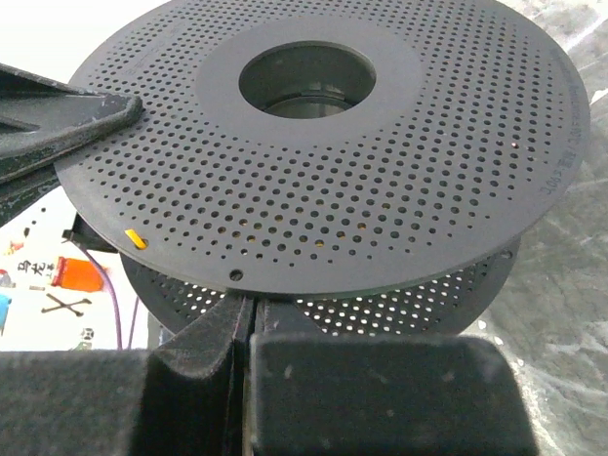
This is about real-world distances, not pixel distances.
range pixel (x=606, y=148) to pixel (x=182, y=74):
18.1 centimeters.
dist pixel (x=579, y=164) to pixel (x=162, y=198):
12.4 centimeters.
measured depth of pixel (x=579, y=164):
12.6 centimeters.
distance from camera to pixel (x=162, y=198):
12.9 centimeters.
less depth (pixel (x=182, y=74) vs pixel (x=263, y=203)):
Pixel (x=263, y=203).
